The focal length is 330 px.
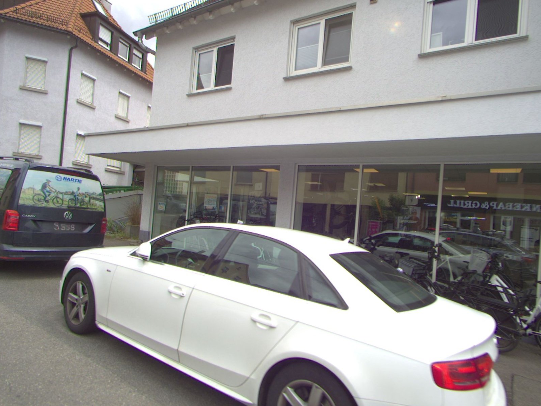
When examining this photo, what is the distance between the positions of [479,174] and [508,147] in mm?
3593

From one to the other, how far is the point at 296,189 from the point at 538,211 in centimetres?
727

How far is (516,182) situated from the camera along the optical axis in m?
8.70

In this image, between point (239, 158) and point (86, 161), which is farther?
point (86, 161)

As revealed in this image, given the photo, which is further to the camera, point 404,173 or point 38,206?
point 404,173

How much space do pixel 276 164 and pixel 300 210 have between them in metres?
1.13

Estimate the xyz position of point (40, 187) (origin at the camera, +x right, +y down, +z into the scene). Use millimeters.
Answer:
(-3645, -228, 5401)

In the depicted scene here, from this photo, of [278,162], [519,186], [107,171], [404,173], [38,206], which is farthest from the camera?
[107,171]

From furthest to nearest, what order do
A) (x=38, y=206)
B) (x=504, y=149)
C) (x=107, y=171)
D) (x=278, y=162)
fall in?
(x=107, y=171), (x=278, y=162), (x=38, y=206), (x=504, y=149)

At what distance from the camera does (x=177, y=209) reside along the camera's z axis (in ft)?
52.6

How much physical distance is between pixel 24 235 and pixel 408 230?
251 inches

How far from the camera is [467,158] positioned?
17.9ft

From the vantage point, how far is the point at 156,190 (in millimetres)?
9898

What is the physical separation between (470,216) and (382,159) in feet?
53.5

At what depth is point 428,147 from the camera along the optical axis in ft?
16.6

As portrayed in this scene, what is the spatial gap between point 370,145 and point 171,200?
1207cm

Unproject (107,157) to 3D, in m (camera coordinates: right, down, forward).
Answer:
(-4.63, -1.25, 9.66)

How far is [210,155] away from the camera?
763 centimetres

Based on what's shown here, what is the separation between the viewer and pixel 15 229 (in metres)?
5.16

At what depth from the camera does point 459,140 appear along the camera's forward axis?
170 inches

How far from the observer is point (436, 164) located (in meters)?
5.78

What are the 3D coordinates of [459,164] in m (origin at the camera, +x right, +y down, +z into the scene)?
(3.20, -0.63, 5.59)

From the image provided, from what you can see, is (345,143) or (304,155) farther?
(304,155)
